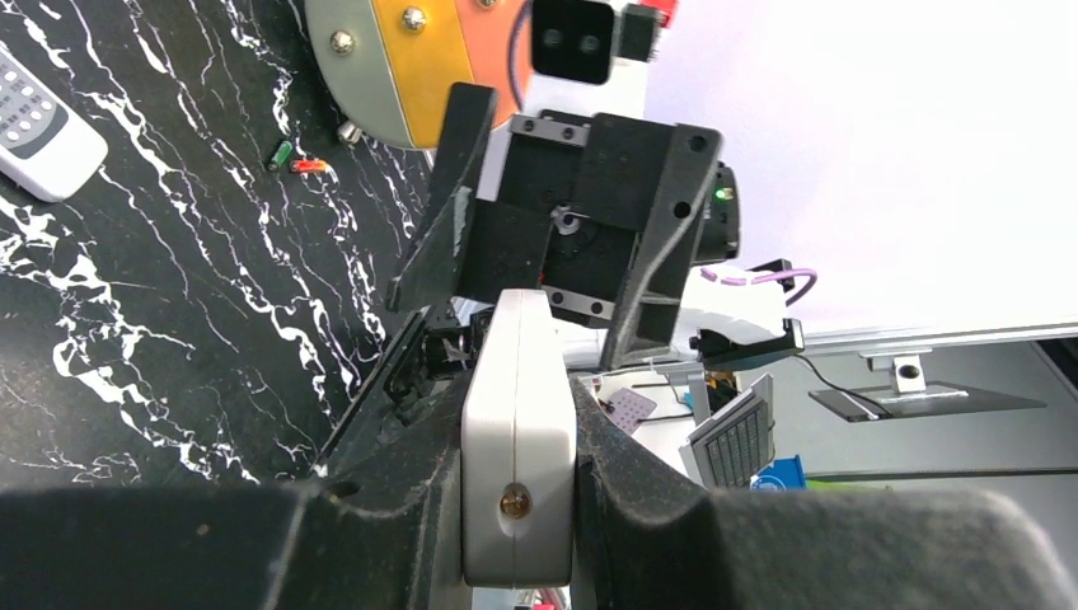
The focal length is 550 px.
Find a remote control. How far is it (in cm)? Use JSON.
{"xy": [515, 381], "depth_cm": 10.2}
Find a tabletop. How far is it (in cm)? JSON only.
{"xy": [191, 318], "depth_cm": 40.2}
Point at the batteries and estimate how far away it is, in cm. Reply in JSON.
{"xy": [305, 164], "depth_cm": 53.0}
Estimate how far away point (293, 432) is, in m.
0.482
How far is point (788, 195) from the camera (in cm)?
77.9
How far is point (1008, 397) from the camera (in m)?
0.759
